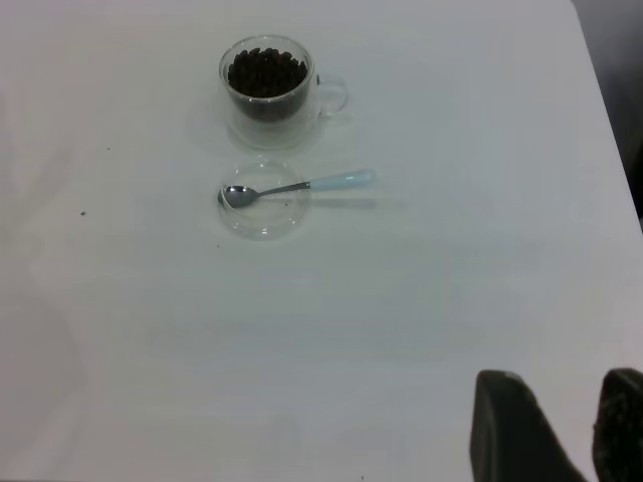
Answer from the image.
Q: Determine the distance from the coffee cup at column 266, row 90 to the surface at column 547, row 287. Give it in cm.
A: 30.0 centimetres
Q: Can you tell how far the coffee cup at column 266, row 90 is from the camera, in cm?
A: 56.0 centimetres
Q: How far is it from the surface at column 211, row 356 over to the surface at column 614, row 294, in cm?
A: 33.3 centimetres
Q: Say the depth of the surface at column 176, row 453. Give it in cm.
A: 45.1 centimetres
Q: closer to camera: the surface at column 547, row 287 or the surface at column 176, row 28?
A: the surface at column 547, row 287
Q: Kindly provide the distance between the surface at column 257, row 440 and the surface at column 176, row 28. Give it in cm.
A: 46.6 centimetres
